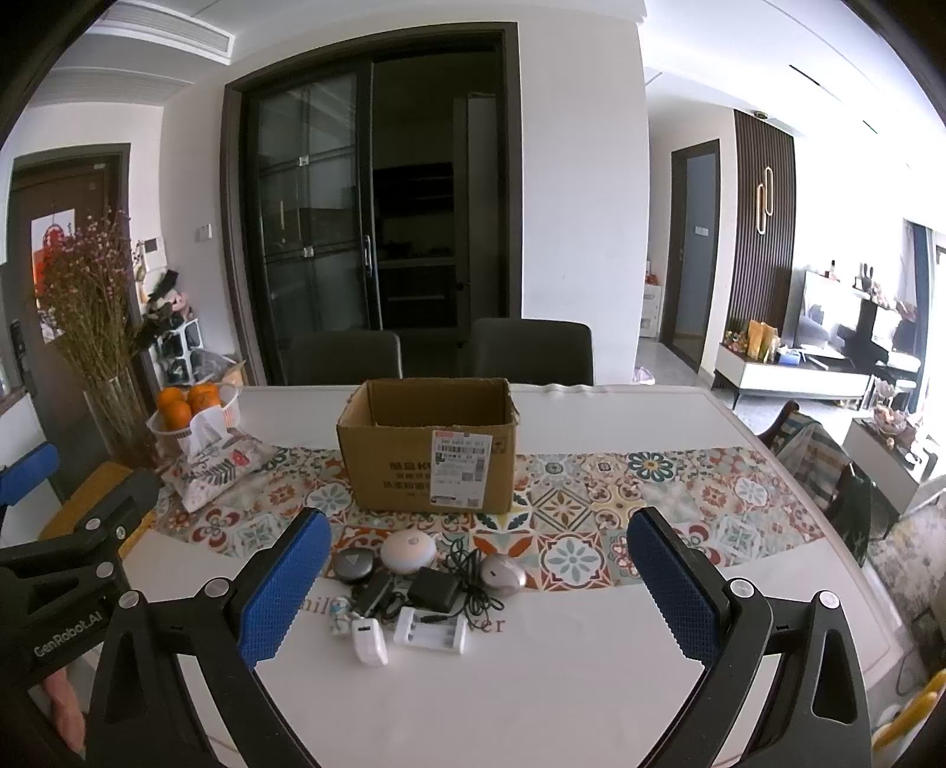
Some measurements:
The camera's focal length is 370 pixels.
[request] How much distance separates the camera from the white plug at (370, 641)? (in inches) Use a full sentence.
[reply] In this image, the depth of the white plug at (370, 641) is roughly 11.8 inches.
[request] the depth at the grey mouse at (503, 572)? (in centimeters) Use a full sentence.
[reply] In this image, the depth of the grey mouse at (503, 572) is roughly 40.0 centimeters.
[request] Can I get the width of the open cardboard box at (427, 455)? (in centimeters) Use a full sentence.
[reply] The open cardboard box at (427, 455) is roughly 23.6 centimeters across.
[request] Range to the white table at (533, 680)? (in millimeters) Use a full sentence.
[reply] The estimated depth of the white table at (533, 680) from the camera is 297 millimeters.
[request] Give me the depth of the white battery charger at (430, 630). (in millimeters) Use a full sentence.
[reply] The range from the camera to the white battery charger at (430, 630) is 352 millimeters.
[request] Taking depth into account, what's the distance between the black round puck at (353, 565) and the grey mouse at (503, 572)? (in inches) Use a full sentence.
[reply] The 3D distance between the black round puck at (353, 565) and the grey mouse at (503, 572) comes to 7.3 inches.
